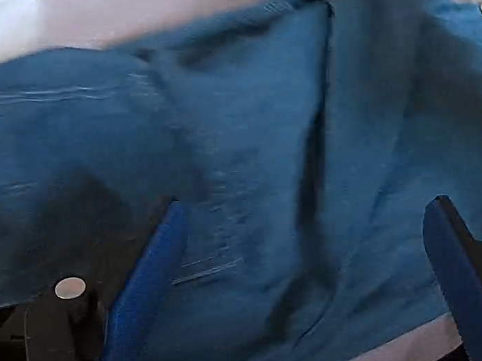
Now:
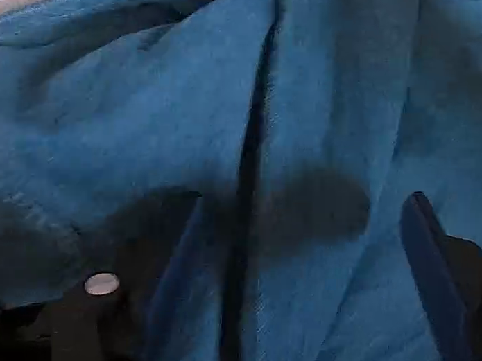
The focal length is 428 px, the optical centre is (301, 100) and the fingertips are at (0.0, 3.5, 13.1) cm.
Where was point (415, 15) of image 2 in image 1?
[422, 31]
